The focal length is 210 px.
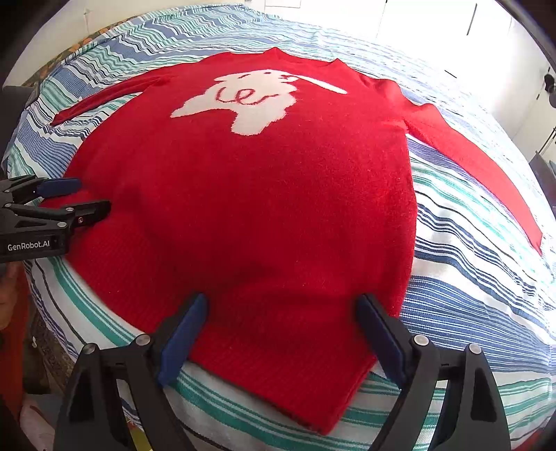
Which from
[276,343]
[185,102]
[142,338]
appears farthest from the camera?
[185,102]

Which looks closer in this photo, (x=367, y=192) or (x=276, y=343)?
(x=276, y=343)

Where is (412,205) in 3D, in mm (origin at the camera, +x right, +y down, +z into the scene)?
(94, -23, 129)

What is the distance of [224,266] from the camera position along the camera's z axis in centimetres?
10.7

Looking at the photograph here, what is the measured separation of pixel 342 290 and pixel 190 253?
3.25 inches

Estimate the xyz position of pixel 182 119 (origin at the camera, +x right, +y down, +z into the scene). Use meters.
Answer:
(-0.099, -0.121, 0.177)

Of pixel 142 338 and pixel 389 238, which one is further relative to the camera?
pixel 389 238

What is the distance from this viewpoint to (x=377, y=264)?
0.110m

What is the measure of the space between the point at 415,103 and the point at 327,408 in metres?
0.450

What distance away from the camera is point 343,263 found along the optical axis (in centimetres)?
10.9

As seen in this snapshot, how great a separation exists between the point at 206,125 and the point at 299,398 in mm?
215

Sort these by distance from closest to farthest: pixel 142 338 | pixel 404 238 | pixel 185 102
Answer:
1. pixel 142 338
2. pixel 404 238
3. pixel 185 102

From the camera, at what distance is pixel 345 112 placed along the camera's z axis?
0.642 ft

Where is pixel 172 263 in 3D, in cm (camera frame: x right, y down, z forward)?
(-6.0, 1.4, 10.7)

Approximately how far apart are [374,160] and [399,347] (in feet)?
0.463

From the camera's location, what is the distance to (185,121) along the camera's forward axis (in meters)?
0.175

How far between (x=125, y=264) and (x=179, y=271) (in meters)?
0.038

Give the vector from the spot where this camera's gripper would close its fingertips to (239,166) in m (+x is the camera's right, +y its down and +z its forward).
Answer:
(-0.029, -0.085, 0.010)

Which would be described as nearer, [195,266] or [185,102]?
[195,266]

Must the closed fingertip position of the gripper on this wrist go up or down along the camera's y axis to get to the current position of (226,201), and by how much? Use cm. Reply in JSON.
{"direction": "up", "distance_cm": 5.9}

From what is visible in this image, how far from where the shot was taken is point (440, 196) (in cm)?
15.8

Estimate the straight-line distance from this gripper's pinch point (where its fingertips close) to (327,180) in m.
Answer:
0.081

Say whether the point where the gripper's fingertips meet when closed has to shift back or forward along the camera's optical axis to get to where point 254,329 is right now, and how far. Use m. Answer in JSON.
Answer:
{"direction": "back", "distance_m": 0.036}

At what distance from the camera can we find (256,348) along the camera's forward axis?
0.295 feet

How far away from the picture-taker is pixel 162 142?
157 millimetres

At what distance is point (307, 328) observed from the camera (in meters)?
0.093

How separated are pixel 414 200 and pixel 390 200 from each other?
2.3cm
